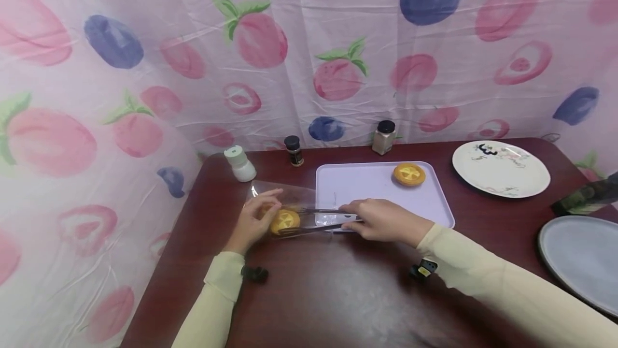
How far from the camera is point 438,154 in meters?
0.637

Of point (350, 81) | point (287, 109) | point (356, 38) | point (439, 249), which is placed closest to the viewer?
point (439, 249)

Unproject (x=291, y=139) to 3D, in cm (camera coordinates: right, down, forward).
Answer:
(-3.1, -9.5, 59.2)

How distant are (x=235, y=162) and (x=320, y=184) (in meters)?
0.229

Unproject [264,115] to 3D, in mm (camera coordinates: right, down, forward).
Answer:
(-105, -170, 606)

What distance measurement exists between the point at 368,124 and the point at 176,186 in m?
0.543

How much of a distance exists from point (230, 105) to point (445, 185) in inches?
22.56

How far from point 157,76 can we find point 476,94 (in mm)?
749

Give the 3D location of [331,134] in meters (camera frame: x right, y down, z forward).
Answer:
(0.079, -0.123, 0.658)

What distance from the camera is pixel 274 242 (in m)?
0.520

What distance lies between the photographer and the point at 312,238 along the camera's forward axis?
0.519 meters

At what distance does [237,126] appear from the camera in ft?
2.100

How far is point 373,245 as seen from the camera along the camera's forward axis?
50.1 centimetres

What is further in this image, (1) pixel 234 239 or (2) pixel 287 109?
(2) pixel 287 109

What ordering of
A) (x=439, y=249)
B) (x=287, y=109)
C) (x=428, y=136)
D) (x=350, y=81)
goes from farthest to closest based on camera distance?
1. (x=428, y=136)
2. (x=287, y=109)
3. (x=350, y=81)
4. (x=439, y=249)

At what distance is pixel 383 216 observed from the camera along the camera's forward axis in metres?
0.383

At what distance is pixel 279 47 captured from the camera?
461 millimetres

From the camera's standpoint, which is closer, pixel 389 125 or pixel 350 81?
pixel 350 81

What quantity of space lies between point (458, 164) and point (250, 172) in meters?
0.543

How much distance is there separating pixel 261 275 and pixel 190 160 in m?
0.427

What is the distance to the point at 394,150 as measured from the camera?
2.225ft

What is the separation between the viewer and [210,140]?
70.3cm

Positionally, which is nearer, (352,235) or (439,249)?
(439,249)
